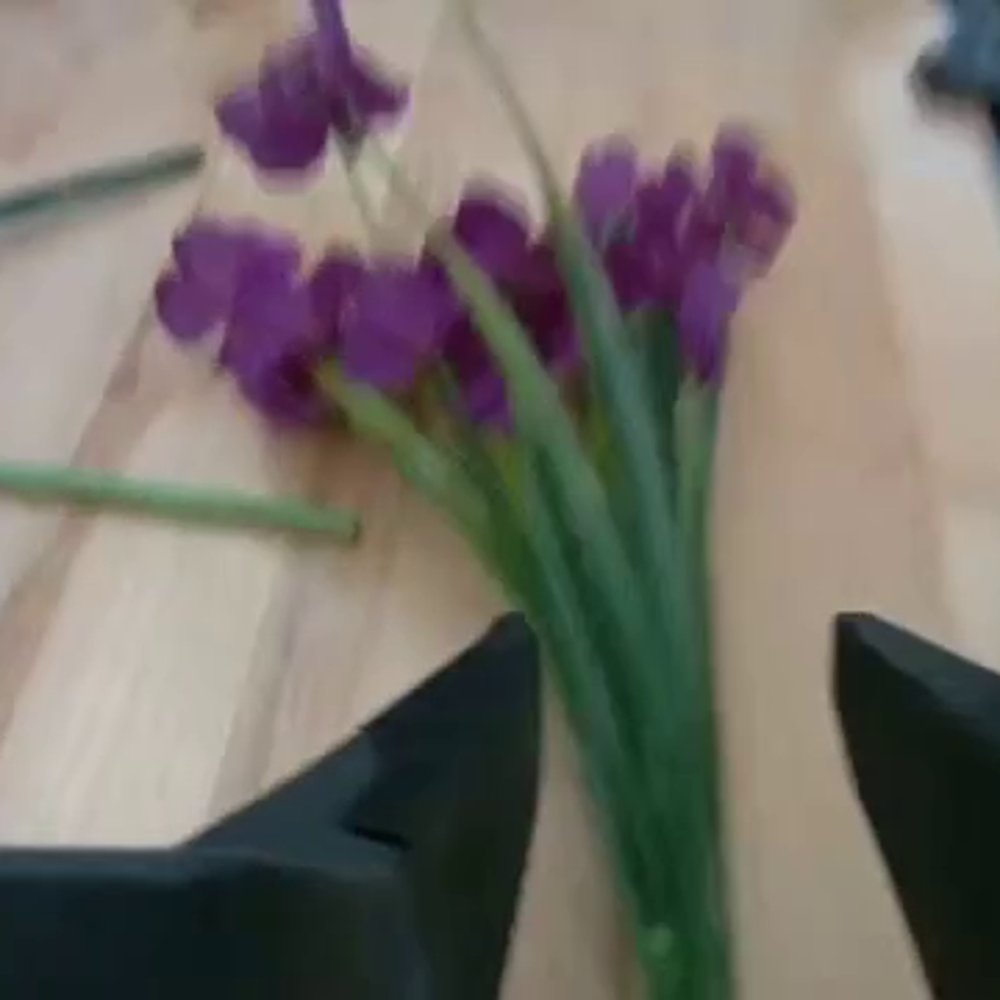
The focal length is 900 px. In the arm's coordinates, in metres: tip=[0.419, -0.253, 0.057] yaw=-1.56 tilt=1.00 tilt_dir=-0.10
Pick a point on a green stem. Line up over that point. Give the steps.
Green stem: pixel (56, 484)
Spot straight below the gripper: (625, 774)
Gap right in the image ≈ -0.111 m
Gap up in the image ≈ 0.061 m
Image right, in the arm's axes = (cos(yaw), sin(yaw)) = (cos(-1.56), sin(-1.56)) = (0.011, -1.000)
Image up, in the arm's axes = (-sin(yaw), cos(yaw)) = (1.000, 0.011)
Move = gap right · image right + gap up · image up = -0.111 · (0.011, -1.000) + 0.061 · (1.000, 0.011) = (0.060, 0.112) m
Goal = tip + move = (0.419, -0.253) + (0.060, 0.112) = (0.479, -0.141) m
Length of the move = √(0.060² + 0.112²) = 0.127 m
Lined up before moving (within 0.02 m)? 0.127 ≥ 0.02, so no
